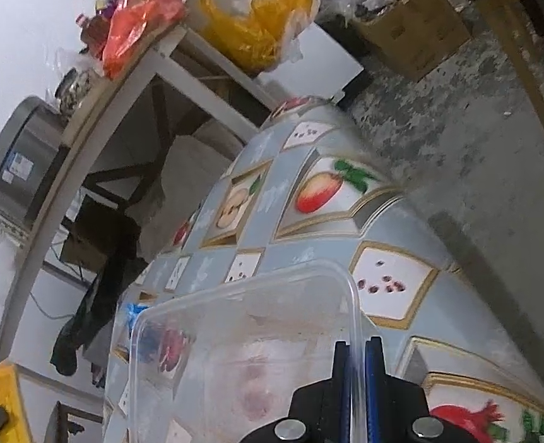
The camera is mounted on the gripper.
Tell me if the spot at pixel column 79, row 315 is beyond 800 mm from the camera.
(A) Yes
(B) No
A
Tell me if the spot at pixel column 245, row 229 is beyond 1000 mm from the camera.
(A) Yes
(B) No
B
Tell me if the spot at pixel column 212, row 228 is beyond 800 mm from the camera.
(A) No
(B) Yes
A
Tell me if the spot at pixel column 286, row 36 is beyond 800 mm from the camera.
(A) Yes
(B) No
A
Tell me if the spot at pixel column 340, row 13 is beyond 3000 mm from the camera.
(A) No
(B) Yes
A
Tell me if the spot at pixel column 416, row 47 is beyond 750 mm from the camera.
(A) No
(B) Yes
B
